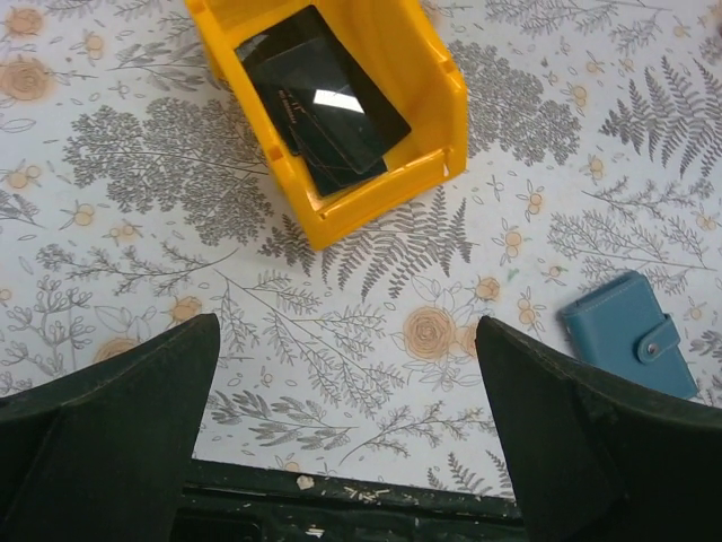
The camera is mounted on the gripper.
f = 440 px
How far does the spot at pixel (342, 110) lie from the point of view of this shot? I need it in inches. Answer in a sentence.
Its depth is about 12.3 inches.
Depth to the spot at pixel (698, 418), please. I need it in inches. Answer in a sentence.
I'd estimate 2.7 inches.
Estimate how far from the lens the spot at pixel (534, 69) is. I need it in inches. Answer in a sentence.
I'd estimate 13.7 inches.
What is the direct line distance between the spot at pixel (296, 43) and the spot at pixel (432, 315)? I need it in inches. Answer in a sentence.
My estimate is 8.6 inches.
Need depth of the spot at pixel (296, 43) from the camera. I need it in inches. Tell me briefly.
12.3 inches.
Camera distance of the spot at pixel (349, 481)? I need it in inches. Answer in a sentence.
It's roughly 12.7 inches from the lens.
